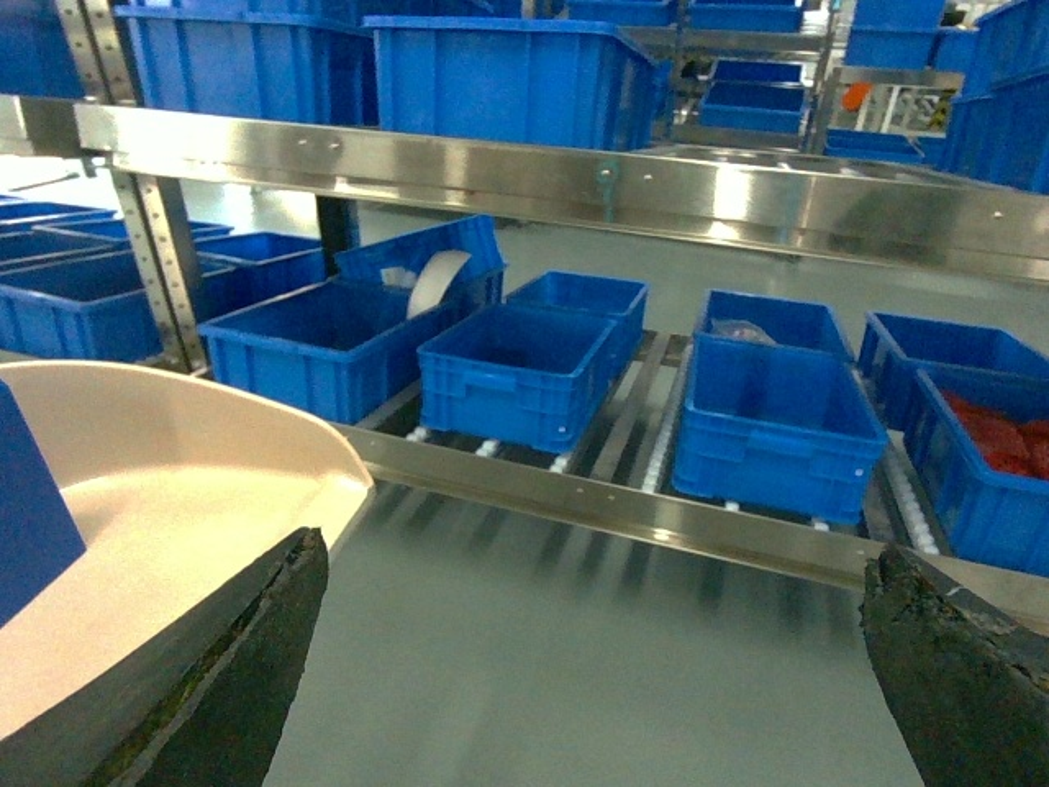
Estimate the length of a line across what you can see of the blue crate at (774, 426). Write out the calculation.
Real size: about 31.1 cm
Endpoints: (685, 409), (882, 448)
Size in pixels = sqrt((882 - 685)^2 + (448 - 409)^2) = 201 px
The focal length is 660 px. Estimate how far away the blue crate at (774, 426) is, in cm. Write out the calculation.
Depth = focal length * real size / size in pixels = 660 * 31.1 / 201 = 102.1 cm
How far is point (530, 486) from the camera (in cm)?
119.5
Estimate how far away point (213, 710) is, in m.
0.07
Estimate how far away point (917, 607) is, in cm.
8.6
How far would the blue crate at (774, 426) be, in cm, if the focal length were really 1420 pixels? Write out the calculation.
Depth = focal length * real size / size in pixels = 1420 * 31.1 / 201 = 219.7 cm
